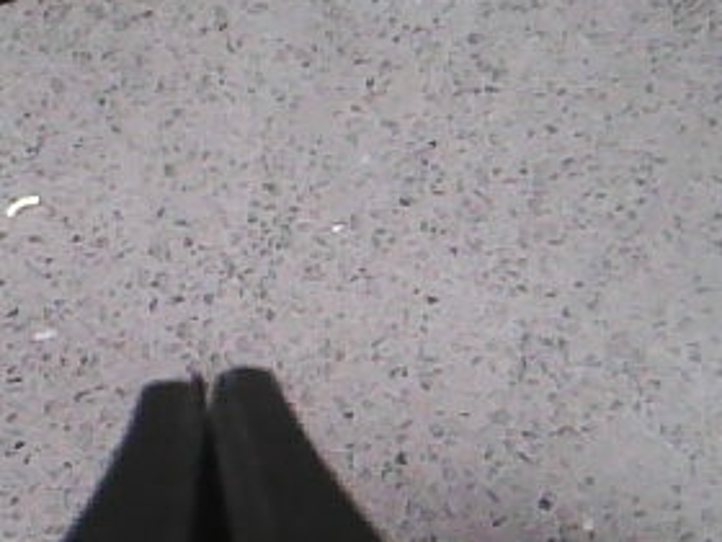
Question: How far is the point at column 540, row 202 from me, looking through this camera, in centimetres?
Answer: About 30 cm

Question: Distance between the point at column 3, row 491 and the point at column 447, row 300 please
Give it in centimetres.
Answer: About 11 cm

Question: how far away is the point at column 357, row 277 from the camera in this shot
Give it in centimetres.
Answer: About 29 cm

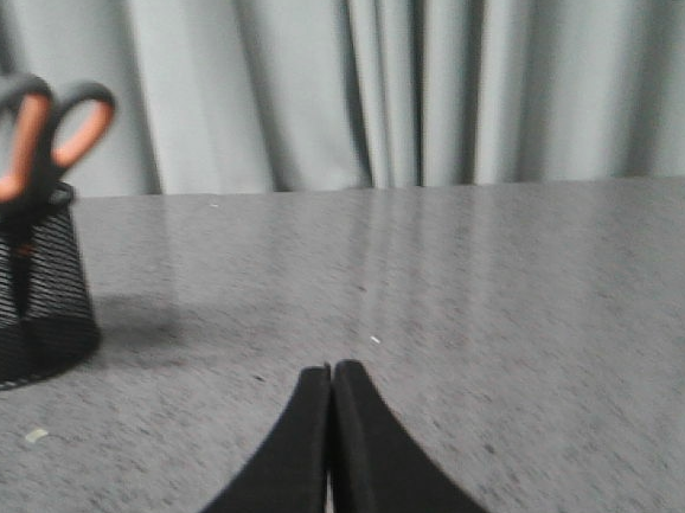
Question: How far is the point at column 370, row 149 from me, looking through this camera, in centimetres?
Answer: About 66 cm

Question: Distance between the point at column 303, row 245 and the point at column 5, row 141 please
Give it in centimetres.
Answer: About 40 cm

Question: how far away is the point at column 31, row 351 from the camera in this shot
Give it in centimetres.
Answer: About 33 cm

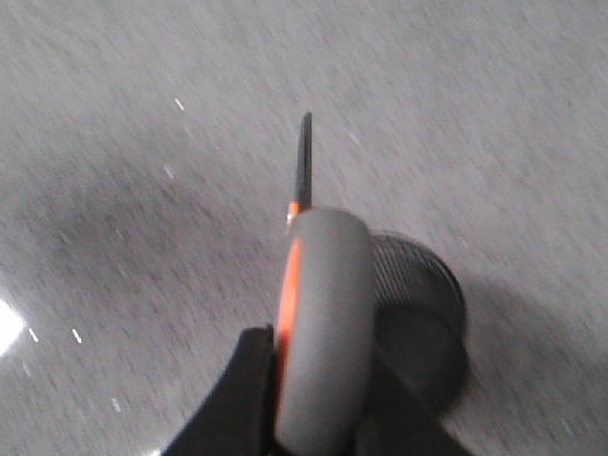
Question: How far is the point at column 148, row 445 from me, looking through this camera, in centimetres?
Answer: About 40 cm

Question: Distance between the point at column 148, row 445 and the point at column 517, row 67 please
Give it in centimetres.
Answer: About 36 cm

Question: how far away is the point at column 481, row 447 from the camera in this shot
Give it in centimetres.
Answer: About 34 cm

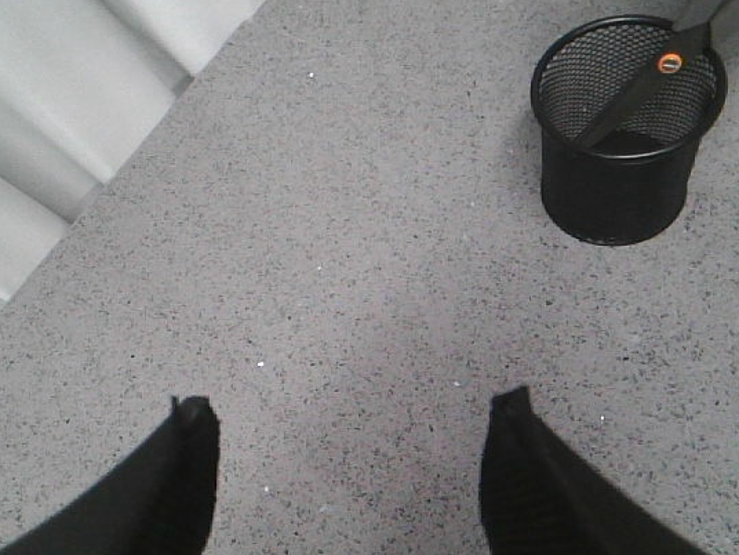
Question: How far is the point at column 168, row 507 from me, looking through this camera, in centimetres?
Answer: About 9 cm

Question: Distance between the point at column 228, row 283 and the point at column 192, row 424 please
Give it in centimetres.
Answer: About 36 cm

Question: how far away is the point at column 228, row 283 from the camera in this shot
Give it in centimetres.
Answer: About 45 cm

